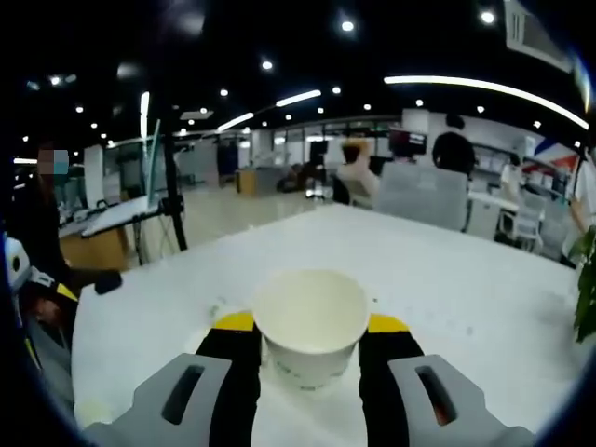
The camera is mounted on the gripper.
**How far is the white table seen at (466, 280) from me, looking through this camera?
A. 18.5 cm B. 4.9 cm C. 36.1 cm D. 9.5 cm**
C. 36.1 cm

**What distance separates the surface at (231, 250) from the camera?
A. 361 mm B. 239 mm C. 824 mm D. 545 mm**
D. 545 mm

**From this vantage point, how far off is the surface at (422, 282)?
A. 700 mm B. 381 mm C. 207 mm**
B. 381 mm

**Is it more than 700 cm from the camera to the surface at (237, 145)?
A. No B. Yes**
A. No

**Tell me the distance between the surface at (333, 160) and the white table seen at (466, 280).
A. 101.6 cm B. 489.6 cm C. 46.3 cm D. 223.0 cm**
B. 489.6 cm

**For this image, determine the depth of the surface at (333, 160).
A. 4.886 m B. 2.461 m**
A. 4.886 m

